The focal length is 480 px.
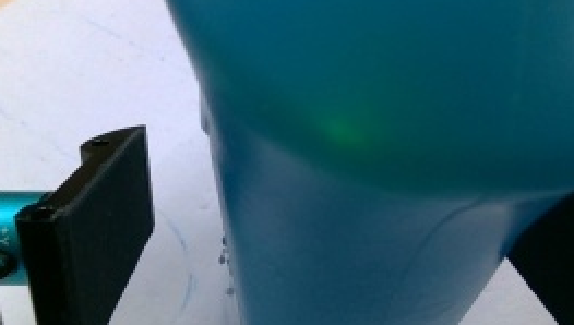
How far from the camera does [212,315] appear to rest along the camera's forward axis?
0.586ft

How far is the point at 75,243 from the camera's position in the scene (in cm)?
7.1

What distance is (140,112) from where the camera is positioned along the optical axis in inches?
9.15

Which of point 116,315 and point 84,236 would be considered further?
point 116,315

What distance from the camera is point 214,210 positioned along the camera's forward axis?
20.4cm

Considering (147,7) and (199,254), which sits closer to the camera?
(199,254)

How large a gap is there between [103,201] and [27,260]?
0.02 metres

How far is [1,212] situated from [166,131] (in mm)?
154

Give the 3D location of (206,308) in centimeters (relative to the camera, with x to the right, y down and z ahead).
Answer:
(-3.1, 5.5, 18.0)

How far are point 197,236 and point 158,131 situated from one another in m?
0.06

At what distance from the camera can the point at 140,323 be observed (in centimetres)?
17.5

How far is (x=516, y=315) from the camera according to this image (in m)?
0.18

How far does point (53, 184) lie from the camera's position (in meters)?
0.21

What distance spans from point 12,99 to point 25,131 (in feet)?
0.08

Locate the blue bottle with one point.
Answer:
[426, 81]

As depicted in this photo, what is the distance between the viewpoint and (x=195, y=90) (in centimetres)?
24.3

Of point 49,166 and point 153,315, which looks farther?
point 49,166

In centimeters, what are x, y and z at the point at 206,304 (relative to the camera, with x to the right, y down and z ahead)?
(-3.1, 5.4, 18.1)
